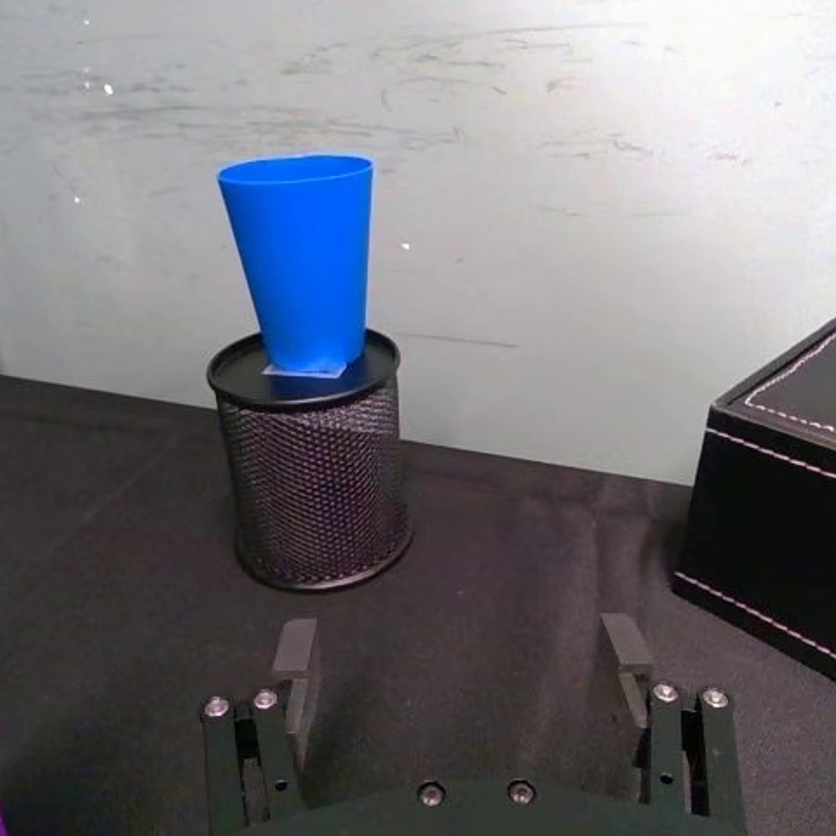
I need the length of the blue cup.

3.7 inches.

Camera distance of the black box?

9.5 inches.

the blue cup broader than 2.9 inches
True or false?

False.

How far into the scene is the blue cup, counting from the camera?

10.1 inches.

